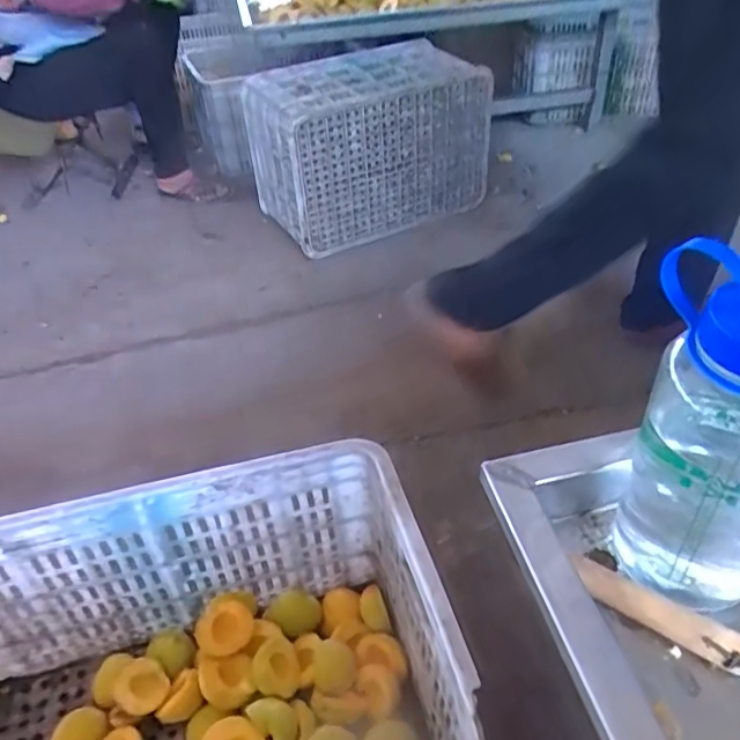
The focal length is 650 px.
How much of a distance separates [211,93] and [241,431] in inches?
38.92

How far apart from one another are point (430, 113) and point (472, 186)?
232 mm

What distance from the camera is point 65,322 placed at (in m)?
1.325

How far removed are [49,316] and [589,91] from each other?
1.615 m

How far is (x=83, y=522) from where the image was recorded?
0.674m

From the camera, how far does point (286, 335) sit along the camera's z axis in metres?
1.325

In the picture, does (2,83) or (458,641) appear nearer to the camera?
(458,641)

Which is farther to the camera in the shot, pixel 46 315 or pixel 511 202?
pixel 511 202

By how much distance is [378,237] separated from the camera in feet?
5.118

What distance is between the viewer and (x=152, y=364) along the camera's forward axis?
131.2cm

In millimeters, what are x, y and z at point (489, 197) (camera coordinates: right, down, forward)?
(305, -440, 1654)

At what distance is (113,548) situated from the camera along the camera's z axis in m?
0.709

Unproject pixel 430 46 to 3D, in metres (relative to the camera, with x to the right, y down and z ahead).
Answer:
(0.154, -0.818, 1.645)

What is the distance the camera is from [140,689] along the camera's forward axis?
0.744m

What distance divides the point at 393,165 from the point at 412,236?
20.2cm

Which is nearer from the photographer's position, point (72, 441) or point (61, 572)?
point (61, 572)

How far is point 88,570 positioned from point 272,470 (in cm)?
23.6

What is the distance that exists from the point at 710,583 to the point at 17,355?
1.285 meters

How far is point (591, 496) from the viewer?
18.64 inches

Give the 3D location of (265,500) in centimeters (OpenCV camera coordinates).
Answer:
(-11.7, 14.5, 72.5)

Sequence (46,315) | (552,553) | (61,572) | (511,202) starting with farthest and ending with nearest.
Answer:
1. (511,202)
2. (46,315)
3. (61,572)
4. (552,553)

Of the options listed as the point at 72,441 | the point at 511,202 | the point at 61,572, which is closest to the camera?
the point at 61,572

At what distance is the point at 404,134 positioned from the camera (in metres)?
1.440
